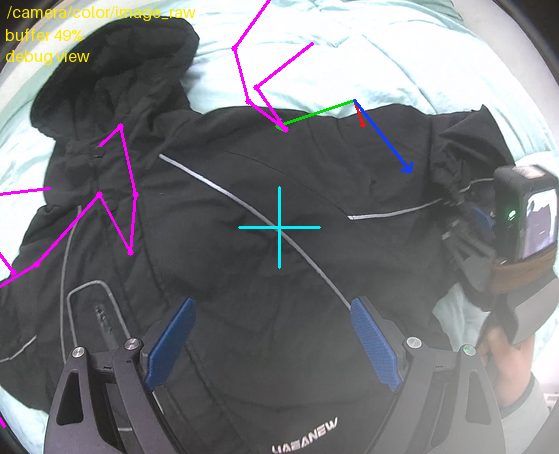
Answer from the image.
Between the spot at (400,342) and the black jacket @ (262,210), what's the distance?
15.1 cm
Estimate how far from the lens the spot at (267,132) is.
20.4 cm
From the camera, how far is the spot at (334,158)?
20.7 cm
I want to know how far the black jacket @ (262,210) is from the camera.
18.9 cm
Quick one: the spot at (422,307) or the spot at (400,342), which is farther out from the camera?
the spot at (422,307)
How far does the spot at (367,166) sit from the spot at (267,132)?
11.4 cm
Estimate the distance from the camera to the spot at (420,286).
18.4 cm
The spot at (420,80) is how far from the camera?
21.9 cm
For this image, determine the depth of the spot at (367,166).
21.0 cm
